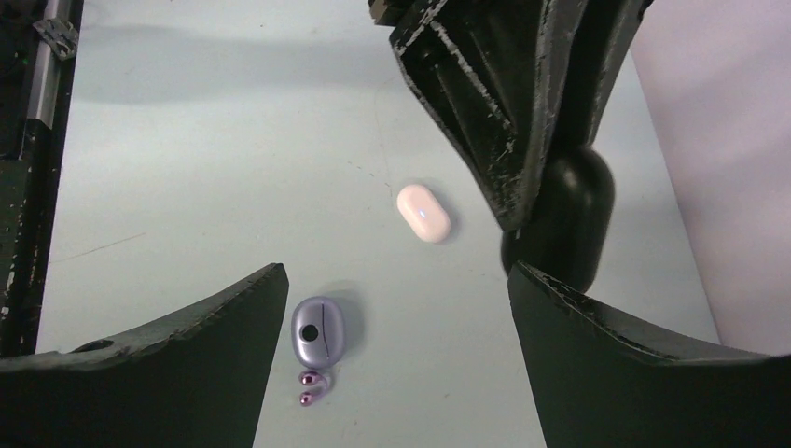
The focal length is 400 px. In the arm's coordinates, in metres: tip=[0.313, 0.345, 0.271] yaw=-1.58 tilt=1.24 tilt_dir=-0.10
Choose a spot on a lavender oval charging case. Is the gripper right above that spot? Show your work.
Lavender oval charging case: pixel (317, 319)
Going straight down, the gripper lands at: (330, 327)
Error right in the image ~ -0.012 m
Error up in the image ~ 0.007 m
Image right, in the arm's axes = (cos(yaw), sin(yaw)) = (cos(-1.58), sin(-1.58)) = (-0.009, -1.000)
Image up, in the arm's axes = (-sin(yaw), cos(yaw)) = (1.000, -0.009)
Move = error right * image right + error up * image up = -0.012 * (-0.009, -1.000) + 0.007 * (1.000, -0.009) = (0.007, 0.012) m
Target = tip + move = (0.313, 0.345) + (0.007, 0.012) = (0.320, 0.357) m
Length of the move = sqrt(0.007**2 + 0.012**2) = 0.014 m
Lined up (within 0.02 m)? 0.014 < 0.02, so yes
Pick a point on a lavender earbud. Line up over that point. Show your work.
Lavender earbud: pixel (312, 378)
Going straight down, the gripper lands at: (330, 327)
Error right in the image ~ -0.013 m
Error up in the image ~ -0.043 m
Image right, in the arm's axes = (cos(yaw), sin(yaw)) = (cos(-1.58), sin(-1.58)) = (-0.009, -1.000)
Image up, in the arm's axes = (-sin(yaw), cos(yaw)) = (1.000, -0.009)
Move = error right * image right + error up * image up = -0.013 * (-0.009, -1.000) + (-0.043) * (1.000, -0.009) = (-0.043, 0.013) m
Target = tip + move = (0.313, 0.345) + (-0.043, 0.013) = (0.270, 0.358) m
Length of the move = sqrt((-0.043)**2 + 0.013**2) = 0.045 m
Already lined up (within 0.02 m)? 0.045 >= 0.02, so no
